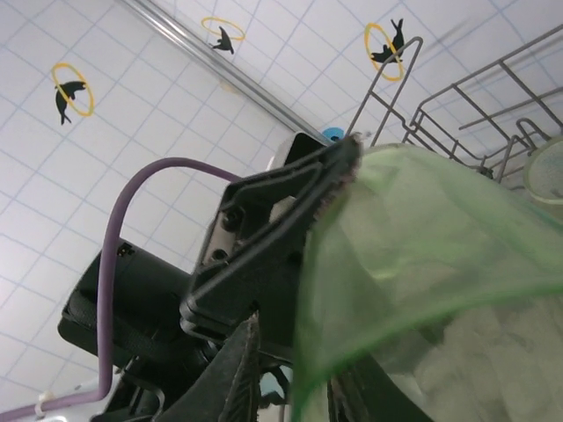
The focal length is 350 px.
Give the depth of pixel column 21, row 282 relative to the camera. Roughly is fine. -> About 64cm
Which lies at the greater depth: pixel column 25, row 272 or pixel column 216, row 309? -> Pixel column 25, row 272
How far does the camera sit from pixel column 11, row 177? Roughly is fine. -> About 65cm
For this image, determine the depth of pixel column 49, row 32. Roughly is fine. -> About 68cm
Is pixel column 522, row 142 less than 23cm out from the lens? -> No
